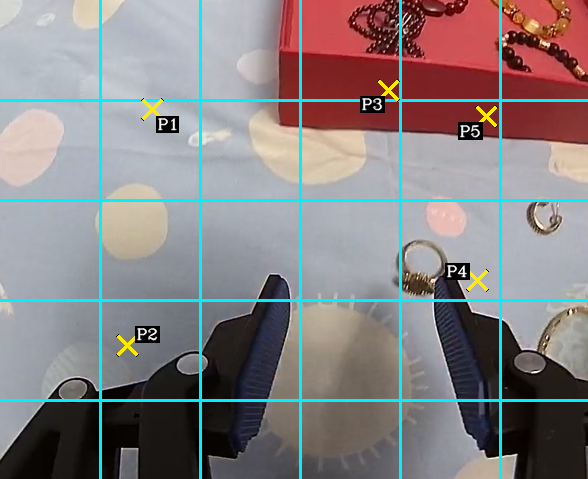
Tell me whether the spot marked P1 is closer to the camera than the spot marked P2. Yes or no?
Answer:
no
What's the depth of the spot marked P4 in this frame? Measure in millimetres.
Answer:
167 mm
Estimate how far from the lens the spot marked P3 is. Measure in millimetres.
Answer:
161 mm
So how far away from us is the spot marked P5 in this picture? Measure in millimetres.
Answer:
174 mm
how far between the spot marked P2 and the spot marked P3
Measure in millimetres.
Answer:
148 mm
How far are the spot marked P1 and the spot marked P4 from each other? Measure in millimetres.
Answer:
171 mm
